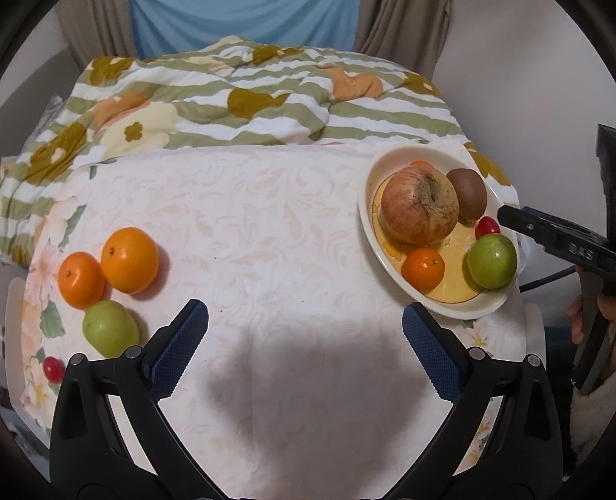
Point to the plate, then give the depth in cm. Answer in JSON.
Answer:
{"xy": [368, 215], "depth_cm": 19.4}

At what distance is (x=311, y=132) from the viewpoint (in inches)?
20.45

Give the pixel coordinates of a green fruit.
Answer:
[110,327]

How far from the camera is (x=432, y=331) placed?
79 mm

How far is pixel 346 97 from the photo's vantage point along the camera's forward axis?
2.150ft

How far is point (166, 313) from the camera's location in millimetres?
171

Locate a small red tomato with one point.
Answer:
(53, 368)

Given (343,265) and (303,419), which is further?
(343,265)

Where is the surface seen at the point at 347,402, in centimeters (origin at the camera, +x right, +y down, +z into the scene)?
(3.2, 13.1, 15.0)

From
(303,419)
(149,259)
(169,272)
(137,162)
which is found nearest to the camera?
(303,419)

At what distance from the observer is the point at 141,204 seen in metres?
0.219

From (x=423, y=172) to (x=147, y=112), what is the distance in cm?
73.6

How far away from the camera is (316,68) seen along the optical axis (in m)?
0.705

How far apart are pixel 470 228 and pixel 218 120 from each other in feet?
2.056

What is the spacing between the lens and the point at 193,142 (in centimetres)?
50.8

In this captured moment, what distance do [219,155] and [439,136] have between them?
66.1 centimetres

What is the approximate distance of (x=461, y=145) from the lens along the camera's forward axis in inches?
11.52

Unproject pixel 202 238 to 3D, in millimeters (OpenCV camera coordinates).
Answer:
(-98, 3, 207)

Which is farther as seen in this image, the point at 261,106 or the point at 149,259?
the point at 261,106

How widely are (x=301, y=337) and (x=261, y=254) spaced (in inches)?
3.11
